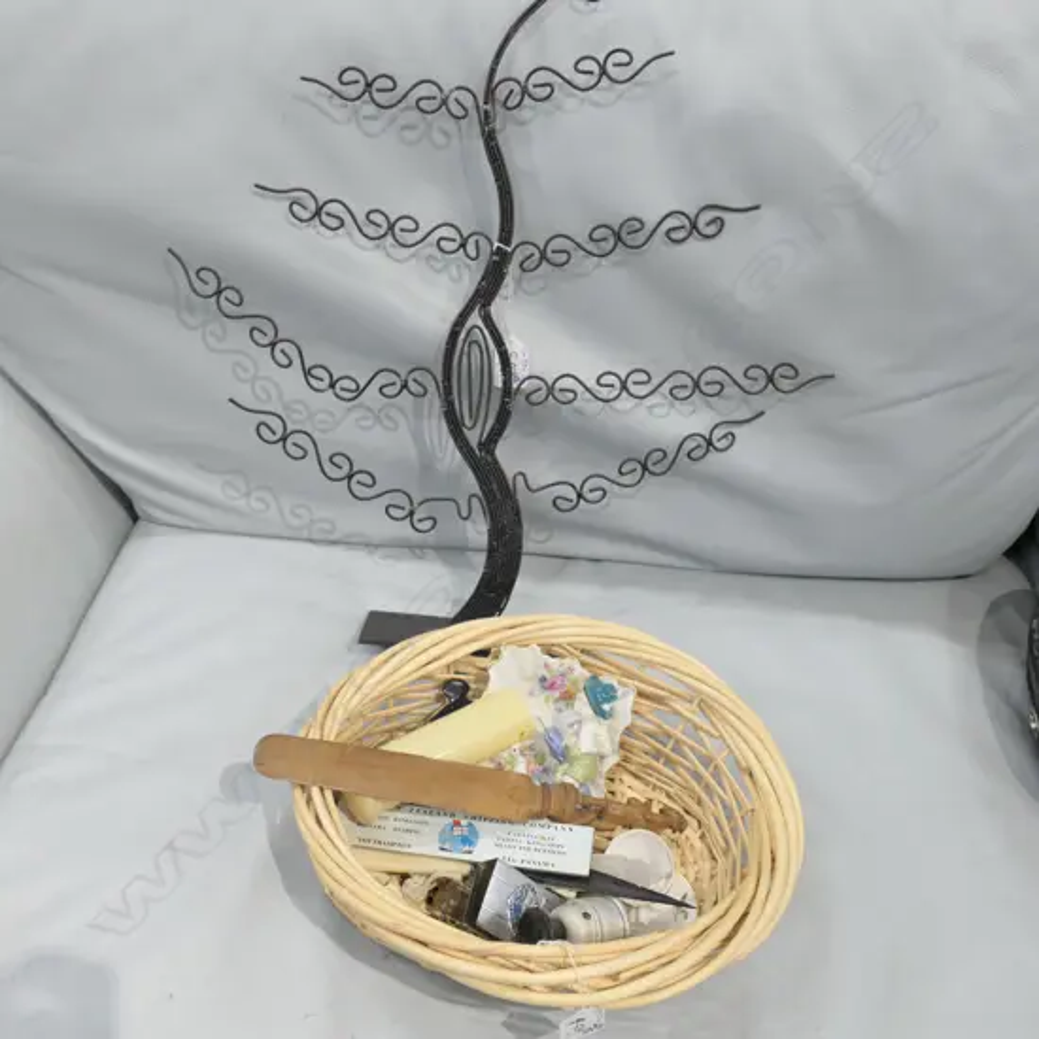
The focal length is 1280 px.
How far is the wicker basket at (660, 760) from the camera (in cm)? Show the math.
Opposite edges: (292, 805), (802, 808)
Physical size ≈ 33.2 cm
Apparent size = sqrt((802 - 292)^2 + (808 - 805)^2) = 510 px
Depth = focal length * physical size / apparent size = 1280 * 33.2 / 510 = 83.3 cm
